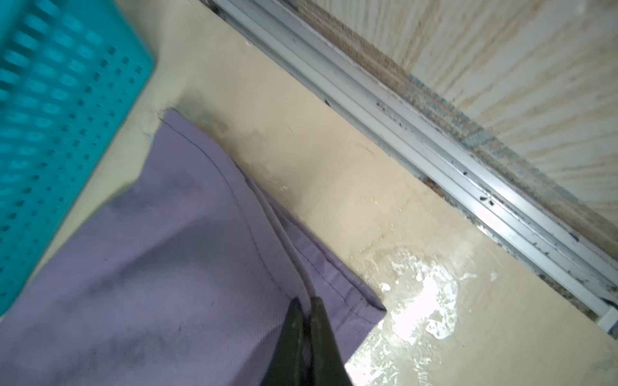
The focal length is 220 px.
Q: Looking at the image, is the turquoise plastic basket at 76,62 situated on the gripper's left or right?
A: left
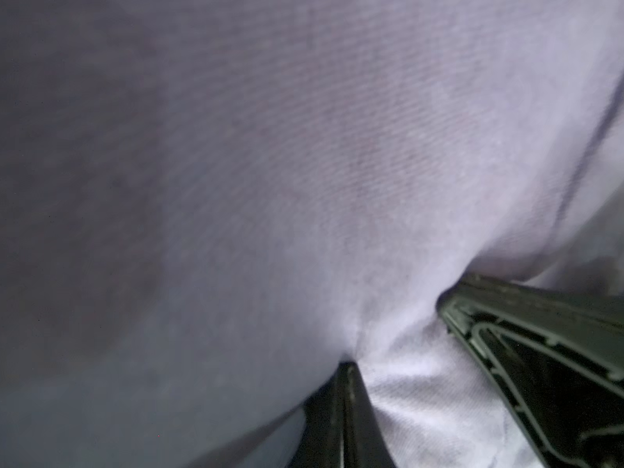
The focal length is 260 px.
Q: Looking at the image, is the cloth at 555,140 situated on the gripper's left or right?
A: right
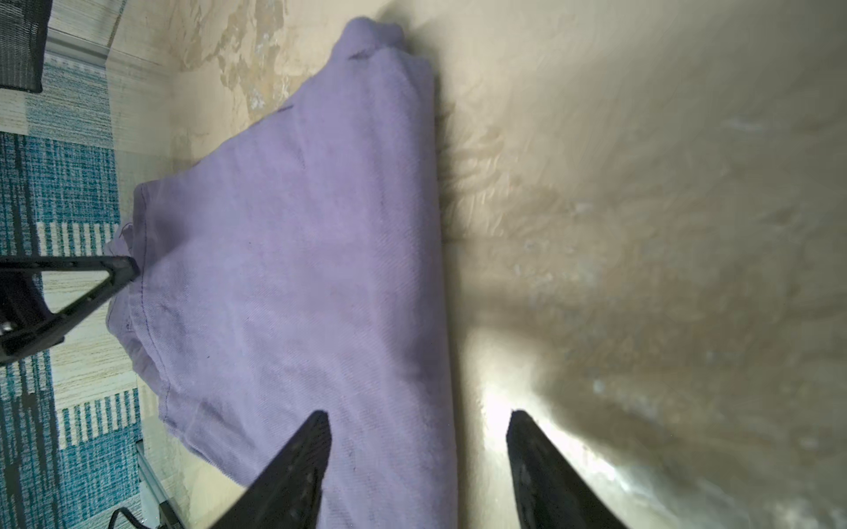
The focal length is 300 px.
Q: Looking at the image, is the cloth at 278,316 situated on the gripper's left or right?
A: left
